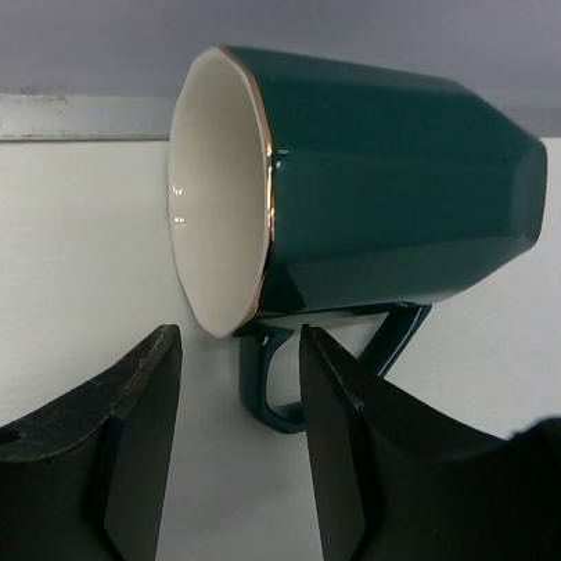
<question>is it lined up with the mug @ 340,187 within 1 inch or not
Reply YES or NO.</question>
<answer>NO</answer>
